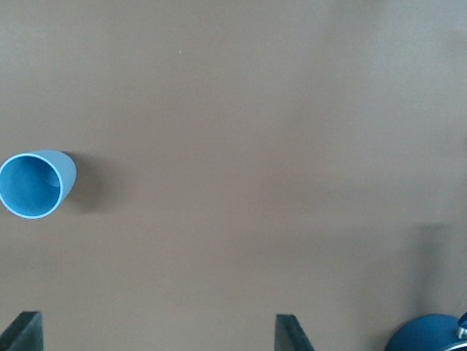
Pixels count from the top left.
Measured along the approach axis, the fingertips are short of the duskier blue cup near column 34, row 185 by 14.6 in.
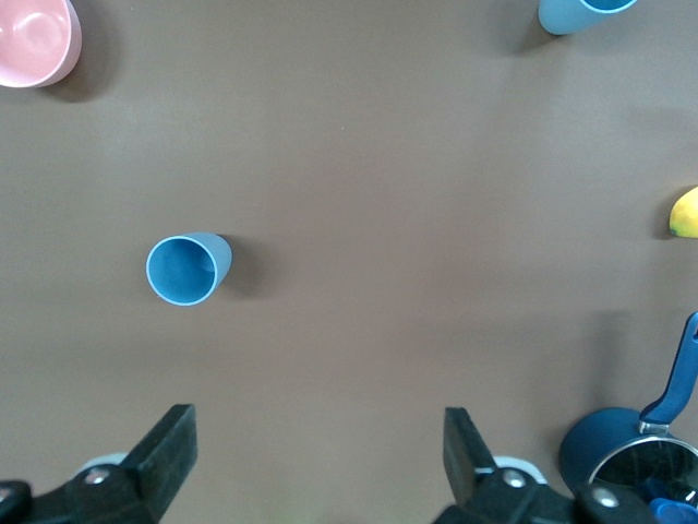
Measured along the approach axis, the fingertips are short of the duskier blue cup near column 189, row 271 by 14.8 in.
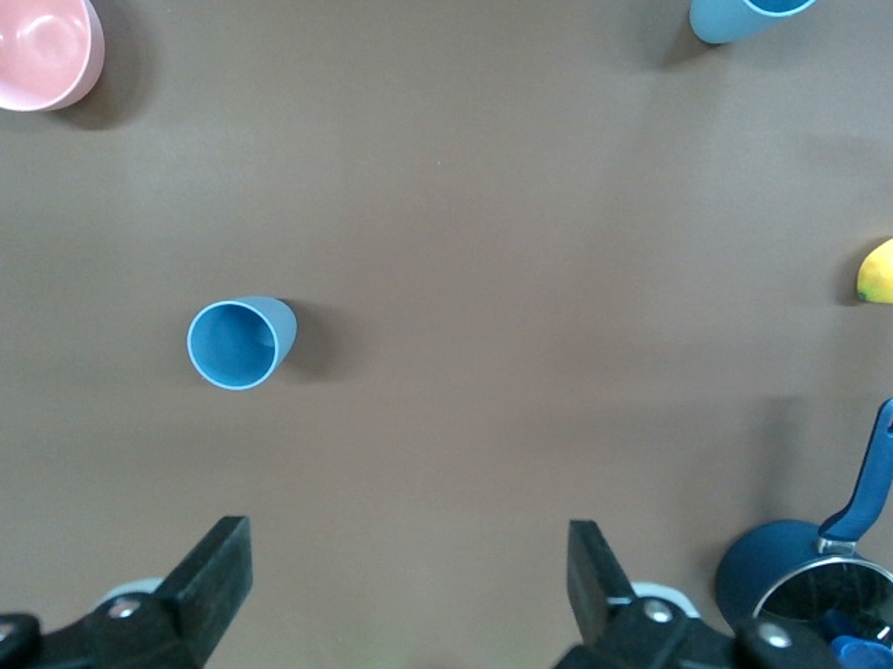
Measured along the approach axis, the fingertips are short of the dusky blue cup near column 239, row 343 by 14.7 in.
